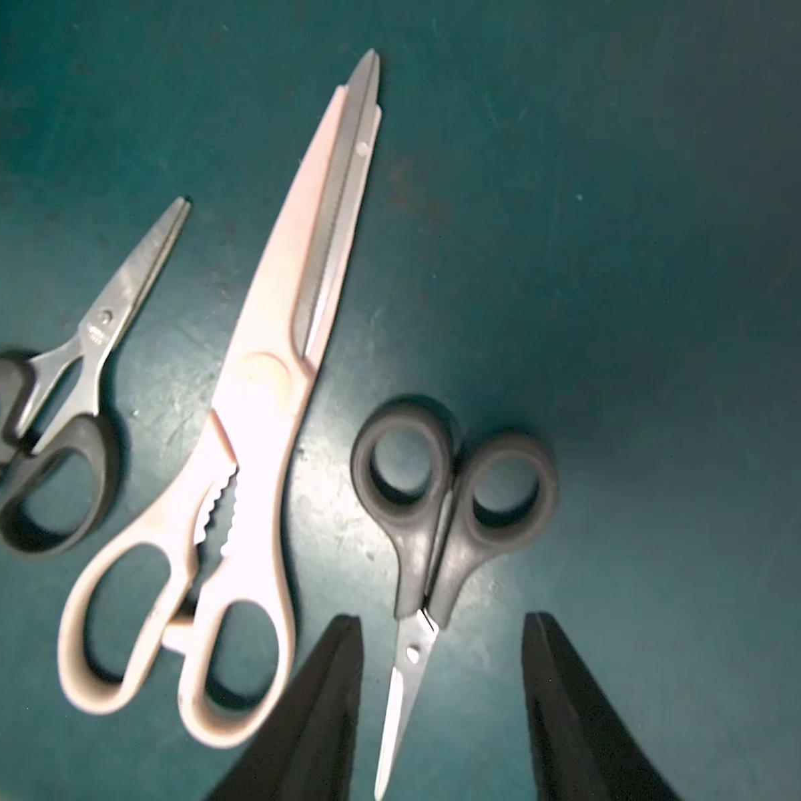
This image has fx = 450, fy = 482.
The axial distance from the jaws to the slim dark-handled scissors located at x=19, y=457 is 56 millimeters.
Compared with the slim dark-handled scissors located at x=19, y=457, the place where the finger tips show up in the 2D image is lower.
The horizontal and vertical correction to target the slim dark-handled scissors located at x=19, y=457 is 131 millimeters left and 9 millimeters up.
